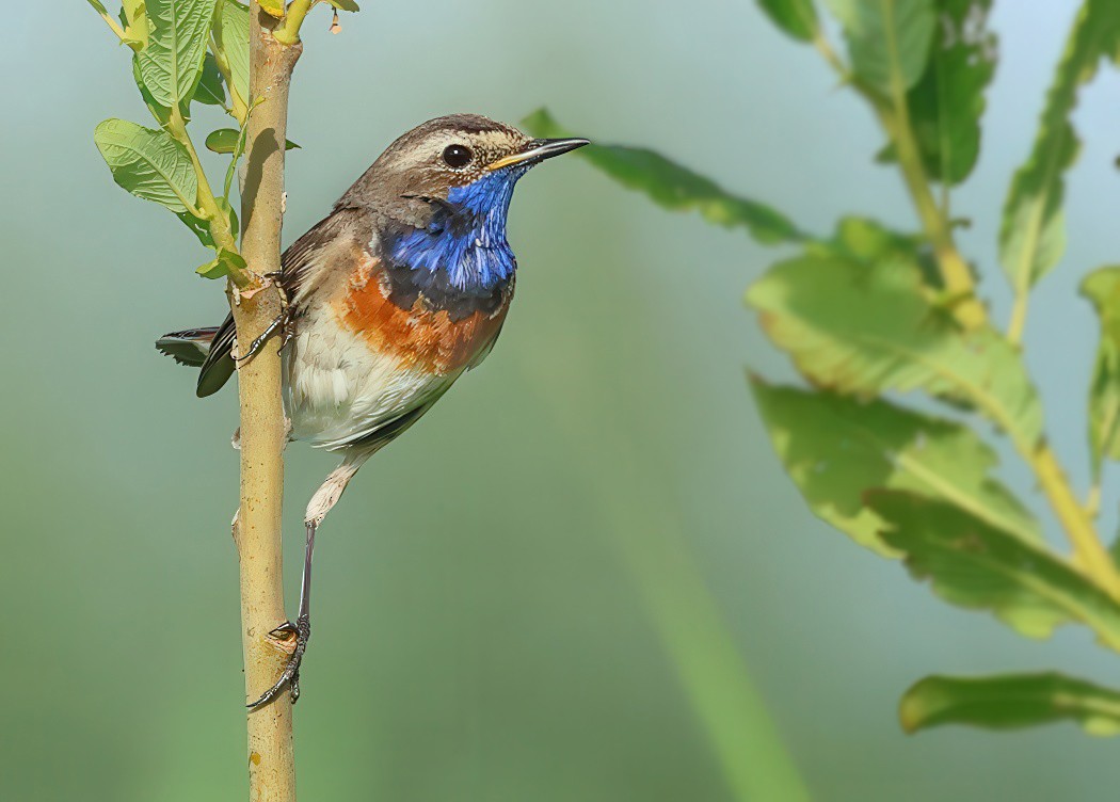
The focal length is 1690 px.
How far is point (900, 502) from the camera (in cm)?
16.4
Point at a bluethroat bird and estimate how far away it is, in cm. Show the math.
Location: (385, 303)
Opposite edges: (251, 706), (489, 118)
Apparent span = √((489 - 251)² + (706 - 118)²) = 634 px
Physical span ≈ 11.0 cm
Depth = focal length · physical span / apparent span = 1690 · 11.0 / 634 = 29.3 cm
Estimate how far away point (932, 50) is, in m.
0.168
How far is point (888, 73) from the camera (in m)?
0.166
